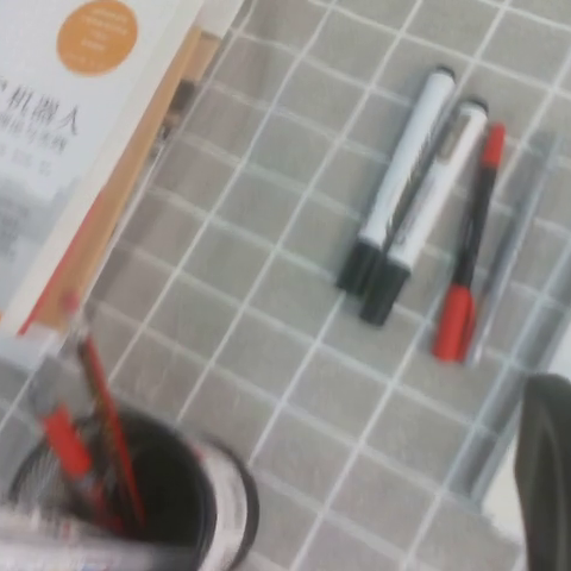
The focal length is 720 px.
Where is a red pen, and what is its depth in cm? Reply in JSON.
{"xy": [457, 318], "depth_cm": 38.0}
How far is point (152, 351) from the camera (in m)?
0.416
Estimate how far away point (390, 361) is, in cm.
39.0
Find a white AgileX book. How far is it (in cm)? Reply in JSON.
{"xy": [42, 86], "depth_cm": 42.0}
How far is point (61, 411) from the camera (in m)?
0.299
